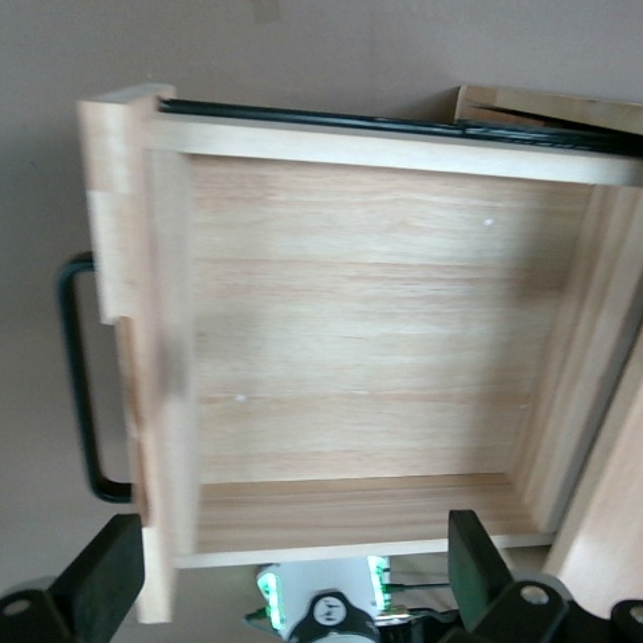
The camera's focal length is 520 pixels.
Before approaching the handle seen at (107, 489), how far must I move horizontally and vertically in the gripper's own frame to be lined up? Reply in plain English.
Move 12.9 centimeters to the left and 7.7 centimeters down.
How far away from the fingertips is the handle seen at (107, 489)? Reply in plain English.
About 21.7 centimeters straight-line.
